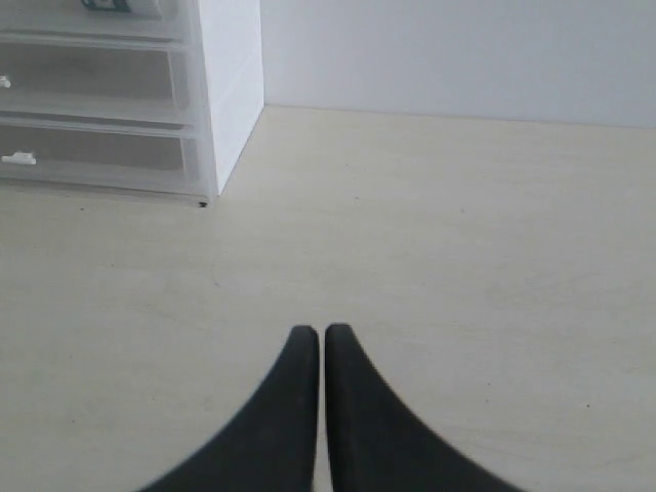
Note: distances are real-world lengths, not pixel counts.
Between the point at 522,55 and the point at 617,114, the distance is 0.150 meters.
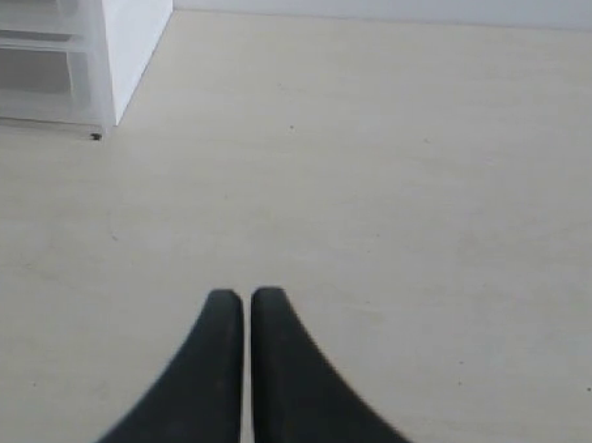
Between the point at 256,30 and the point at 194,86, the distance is 0.132 meters.
